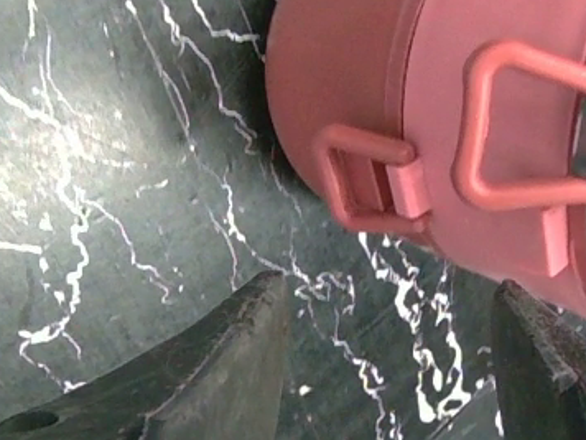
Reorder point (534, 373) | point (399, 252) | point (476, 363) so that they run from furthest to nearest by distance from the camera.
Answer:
point (476, 363)
point (399, 252)
point (534, 373)

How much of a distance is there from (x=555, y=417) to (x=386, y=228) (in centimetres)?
14.6

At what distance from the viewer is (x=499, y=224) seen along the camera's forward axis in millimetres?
191

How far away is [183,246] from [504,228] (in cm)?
15.3

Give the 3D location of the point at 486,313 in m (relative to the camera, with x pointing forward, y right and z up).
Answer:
(0.433, 0.121, -0.058)

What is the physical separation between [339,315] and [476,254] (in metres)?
0.160

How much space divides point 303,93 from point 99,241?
0.097m

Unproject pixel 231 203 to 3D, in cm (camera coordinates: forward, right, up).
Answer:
(31.1, -2.5, 0.7)

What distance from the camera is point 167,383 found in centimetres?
9.0

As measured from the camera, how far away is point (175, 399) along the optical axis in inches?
3.33

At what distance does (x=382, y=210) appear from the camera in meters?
0.231

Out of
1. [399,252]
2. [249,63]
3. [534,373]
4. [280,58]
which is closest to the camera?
[534,373]

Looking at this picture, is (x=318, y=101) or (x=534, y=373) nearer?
(x=534, y=373)

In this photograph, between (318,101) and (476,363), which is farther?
(476,363)

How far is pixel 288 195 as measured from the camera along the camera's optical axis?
32.6cm

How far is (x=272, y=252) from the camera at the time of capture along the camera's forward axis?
0.330 meters

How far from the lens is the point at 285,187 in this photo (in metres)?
0.324

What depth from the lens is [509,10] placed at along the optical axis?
0.605 ft

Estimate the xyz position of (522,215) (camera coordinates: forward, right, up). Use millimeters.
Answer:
(180, 60, 1)

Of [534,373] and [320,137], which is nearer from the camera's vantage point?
[534,373]

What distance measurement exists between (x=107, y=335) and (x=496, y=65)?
0.200 meters

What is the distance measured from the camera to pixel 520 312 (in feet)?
0.372

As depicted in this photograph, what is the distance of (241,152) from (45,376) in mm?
115
